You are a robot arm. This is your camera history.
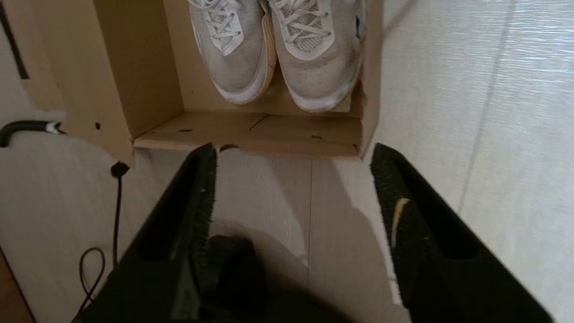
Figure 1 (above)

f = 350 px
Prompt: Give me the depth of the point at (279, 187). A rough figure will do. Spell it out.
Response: Fifty-seven centimetres.

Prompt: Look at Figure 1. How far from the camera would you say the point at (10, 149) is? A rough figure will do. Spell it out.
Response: Eighty-one centimetres.

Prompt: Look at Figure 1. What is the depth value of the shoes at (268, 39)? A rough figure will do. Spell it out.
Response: Forty-four centimetres.

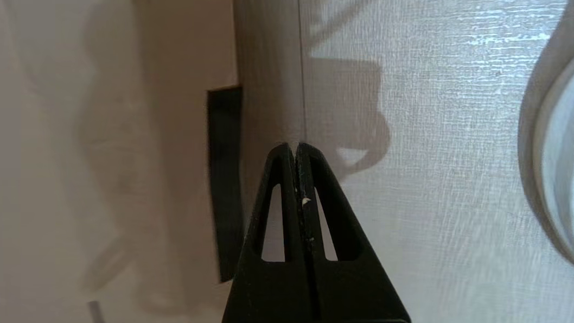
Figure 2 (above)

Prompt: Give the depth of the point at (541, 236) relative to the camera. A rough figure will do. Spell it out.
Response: Twenty-three centimetres.

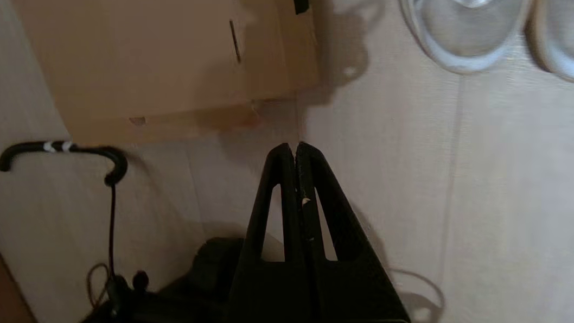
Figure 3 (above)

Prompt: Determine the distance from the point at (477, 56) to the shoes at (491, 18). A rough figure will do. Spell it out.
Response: Three centimetres.

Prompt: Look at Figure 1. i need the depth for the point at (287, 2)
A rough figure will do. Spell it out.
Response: Thirty-eight centimetres.

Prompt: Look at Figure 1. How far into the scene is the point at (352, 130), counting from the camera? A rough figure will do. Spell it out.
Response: Forty-two centimetres.

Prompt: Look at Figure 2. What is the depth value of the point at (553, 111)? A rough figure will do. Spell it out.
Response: Eighteen centimetres.

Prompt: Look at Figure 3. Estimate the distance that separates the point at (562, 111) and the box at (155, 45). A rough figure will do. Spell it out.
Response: Forty-five centimetres.

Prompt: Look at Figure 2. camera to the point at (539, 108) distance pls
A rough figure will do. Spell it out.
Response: Nineteen centimetres.

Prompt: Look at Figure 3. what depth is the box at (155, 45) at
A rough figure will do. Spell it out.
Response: Thirty-eight centimetres.

